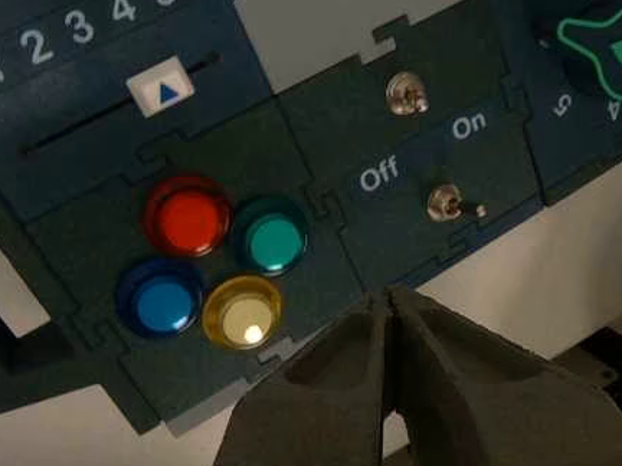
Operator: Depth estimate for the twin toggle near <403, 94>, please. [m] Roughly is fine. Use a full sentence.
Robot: The twin toggle near <403, 94> has a depth from the camera of 0.25 m.
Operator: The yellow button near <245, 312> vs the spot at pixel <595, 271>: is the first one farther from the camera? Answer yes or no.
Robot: No
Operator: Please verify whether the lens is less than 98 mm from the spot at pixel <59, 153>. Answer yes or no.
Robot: No
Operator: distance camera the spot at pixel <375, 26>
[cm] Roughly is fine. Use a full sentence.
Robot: The estimated depth of the spot at pixel <375, 26> from the camera is 24 cm.
